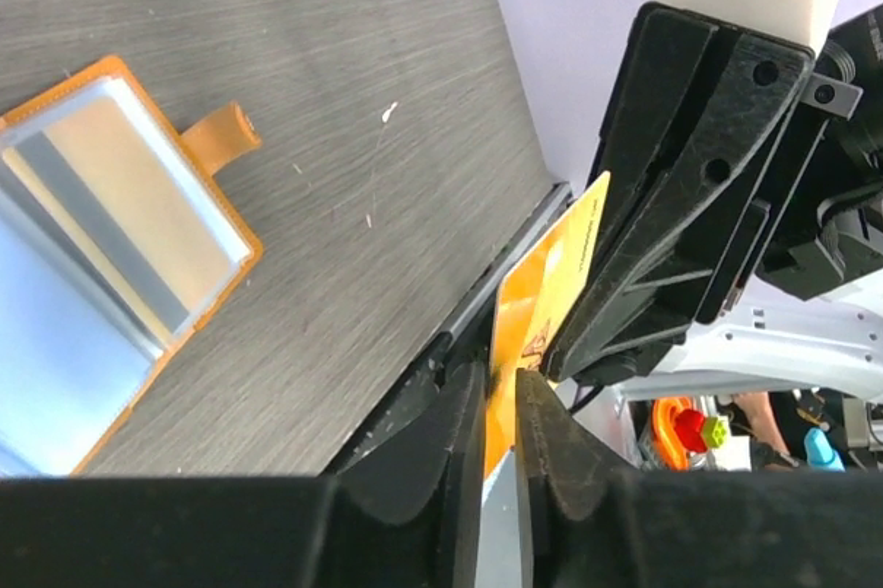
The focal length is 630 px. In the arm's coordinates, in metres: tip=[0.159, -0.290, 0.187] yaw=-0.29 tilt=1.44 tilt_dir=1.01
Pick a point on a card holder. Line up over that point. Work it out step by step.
Card holder: pixel (76, 247)
Where the gripper would land: (72, 435)
Error right in the picture ≈ -0.017 m
Error up in the picture ≈ 0.065 m
Picture right, in the arm's axes = (cos(yaw), sin(yaw)) = (cos(-0.29), sin(-0.29)) = (0.958, -0.286)
Picture up, in the arm's axes = (-sin(yaw), cos(yaw)) = (0.286, 0.958)
Move = error right × picture right + error up × picture up = -0.017 × (0.958, -0.286) + 0.065 × (0.286, 0.958) = (0.002, 0.067) m
Goal = tip + move = (0.159, -0.290) + (0.002, 0.067) = (0.161, -0.223) m
Length of the move = √(0.002² + 0.067²) = 0.067 m
Lined up before the move (within 0.02 m)? 0.067 ≥ 0.02, so no
